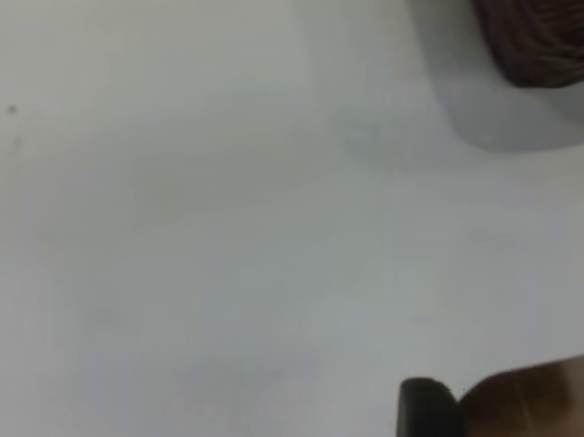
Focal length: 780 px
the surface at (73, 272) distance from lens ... 433 millimetres
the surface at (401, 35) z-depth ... 488 millimetres
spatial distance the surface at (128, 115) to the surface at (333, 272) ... 151 millimetres
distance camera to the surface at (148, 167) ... 455 millimetres
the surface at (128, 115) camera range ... 464 millimetres
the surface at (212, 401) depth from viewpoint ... 412 millimetres
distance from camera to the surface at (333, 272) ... 438 millimetres
